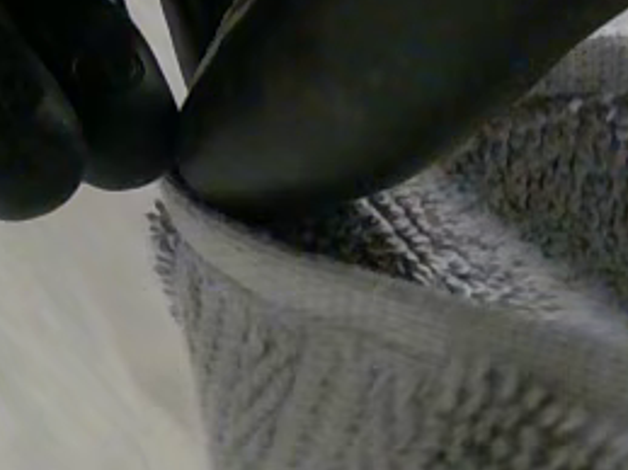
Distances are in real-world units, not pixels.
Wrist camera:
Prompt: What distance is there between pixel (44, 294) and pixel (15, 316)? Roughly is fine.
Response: 24 mm

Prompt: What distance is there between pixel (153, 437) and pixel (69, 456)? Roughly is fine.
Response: 61 mm

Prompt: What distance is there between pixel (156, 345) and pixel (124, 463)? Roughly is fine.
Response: 81 mm

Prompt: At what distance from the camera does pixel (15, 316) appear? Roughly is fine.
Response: 575 mm

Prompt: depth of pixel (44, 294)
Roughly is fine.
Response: 589 mm

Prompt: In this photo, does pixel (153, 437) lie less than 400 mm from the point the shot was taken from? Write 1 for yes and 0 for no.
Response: 0

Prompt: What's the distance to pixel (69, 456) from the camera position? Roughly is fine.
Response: 588 mm

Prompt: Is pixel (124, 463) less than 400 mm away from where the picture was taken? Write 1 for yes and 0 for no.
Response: 0

